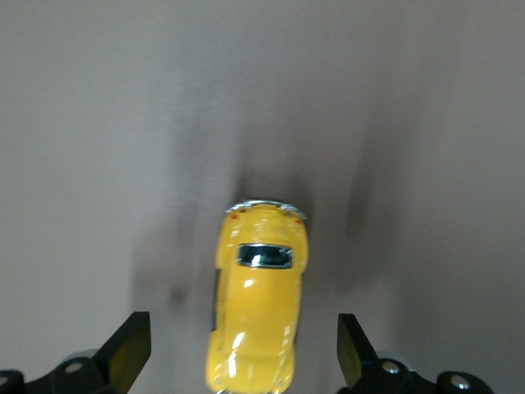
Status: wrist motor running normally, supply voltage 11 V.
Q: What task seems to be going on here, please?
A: Probably picking up a toy
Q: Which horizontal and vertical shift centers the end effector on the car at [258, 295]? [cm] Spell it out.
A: Right by one centimetre / up by two centimetres
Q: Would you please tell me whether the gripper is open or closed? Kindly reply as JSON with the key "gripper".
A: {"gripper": "open"}
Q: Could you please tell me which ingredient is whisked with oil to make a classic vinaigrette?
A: Vinegar
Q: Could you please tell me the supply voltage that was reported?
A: 11 V
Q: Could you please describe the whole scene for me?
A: A shiny yellow toy car sits on a plain grey surface, seen from above. Two dark gripper fingers reach in from the lower left and lower right, on either side of the car. Soft shadows and reflections spread across the surface.
